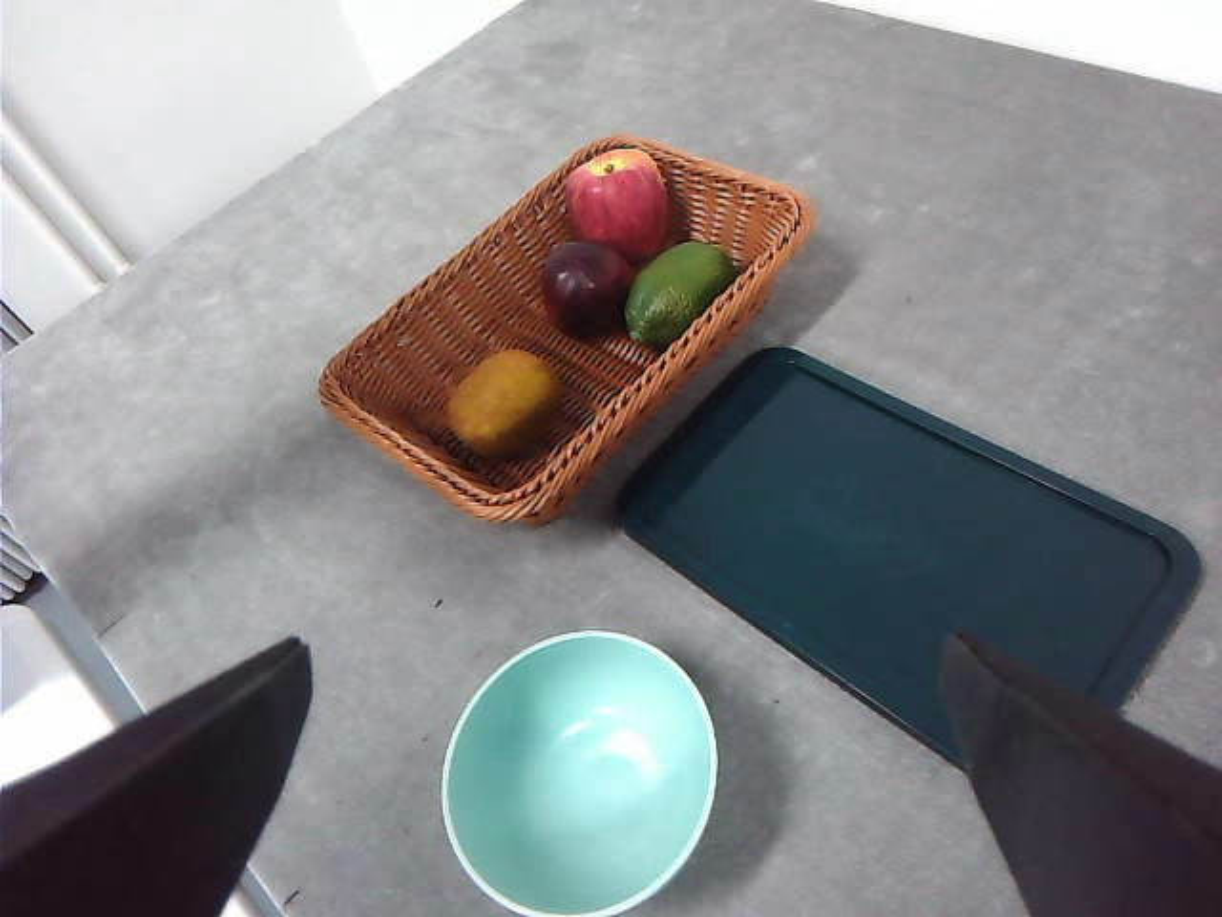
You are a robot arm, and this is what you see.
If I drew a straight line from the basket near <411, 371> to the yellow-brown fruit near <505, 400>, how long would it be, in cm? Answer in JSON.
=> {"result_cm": 10.3}
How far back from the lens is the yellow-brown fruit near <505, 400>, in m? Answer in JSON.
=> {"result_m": 0.504}
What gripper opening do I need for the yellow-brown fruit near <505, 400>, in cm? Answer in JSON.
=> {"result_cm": 6.1}
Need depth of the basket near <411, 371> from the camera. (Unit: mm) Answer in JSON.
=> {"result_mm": 574}
